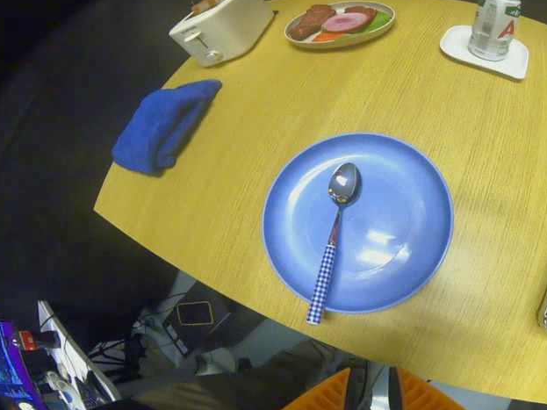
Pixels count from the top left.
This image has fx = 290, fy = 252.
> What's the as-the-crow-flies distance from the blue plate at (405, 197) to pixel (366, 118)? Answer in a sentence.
The straight-line distance between the blue plate at (405, 197) and pixel (366, 118) is 13.7 centimeters.
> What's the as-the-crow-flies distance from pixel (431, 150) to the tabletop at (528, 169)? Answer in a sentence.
The straight-line distance between pixel (431, 150) and the tabletop at (528, 169) is 12.1 centimeters.
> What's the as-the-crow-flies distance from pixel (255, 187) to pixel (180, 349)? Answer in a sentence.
The straight-line distance between pixel (255, 187) and pixel (180, 349) is 69.9 centimeters.
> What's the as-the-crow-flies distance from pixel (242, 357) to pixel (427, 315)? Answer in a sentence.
The straight-line distance between pixel (242, 357) and pixel (427, 315) is 102.7 centimeters.
